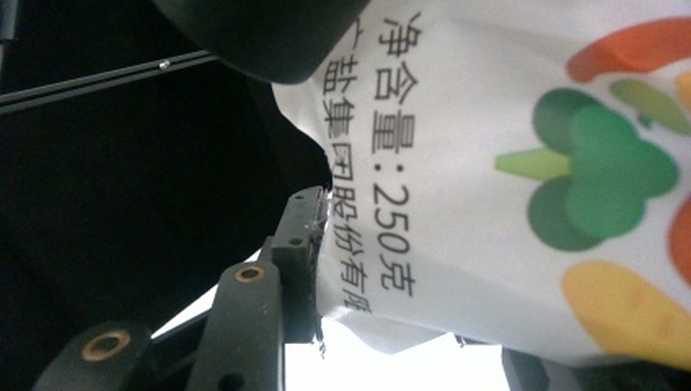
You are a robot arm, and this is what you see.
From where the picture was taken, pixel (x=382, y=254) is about 7 centimeters away.
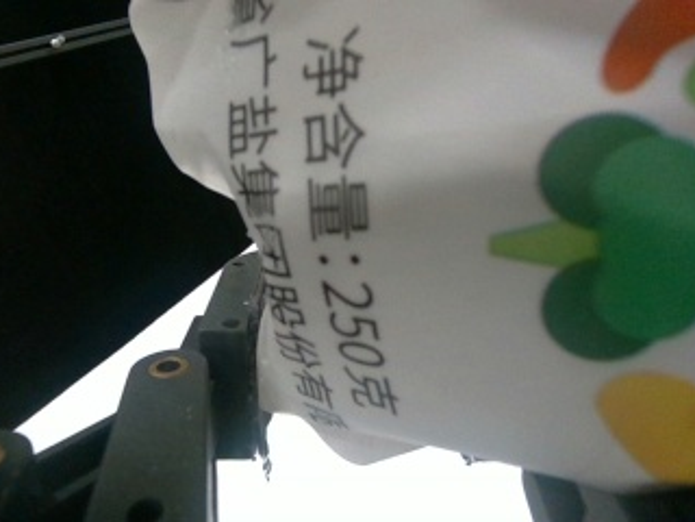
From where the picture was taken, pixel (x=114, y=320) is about 97 centimeters away.
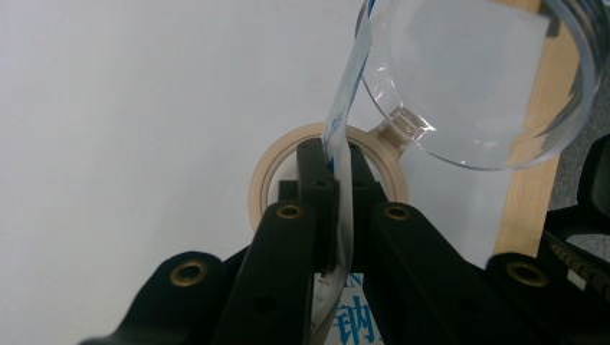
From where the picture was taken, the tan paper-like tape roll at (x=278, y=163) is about 16 centimeters away.
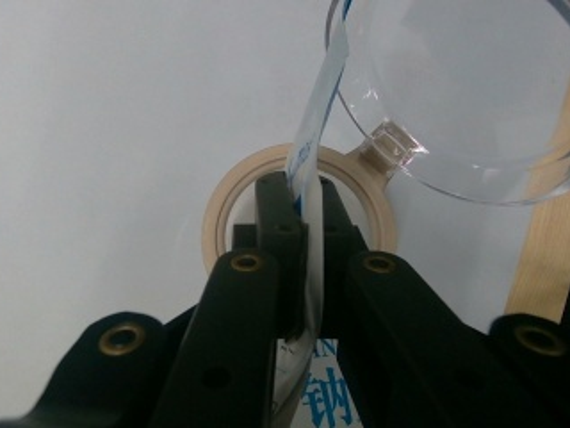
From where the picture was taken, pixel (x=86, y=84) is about 26 centimeters away.
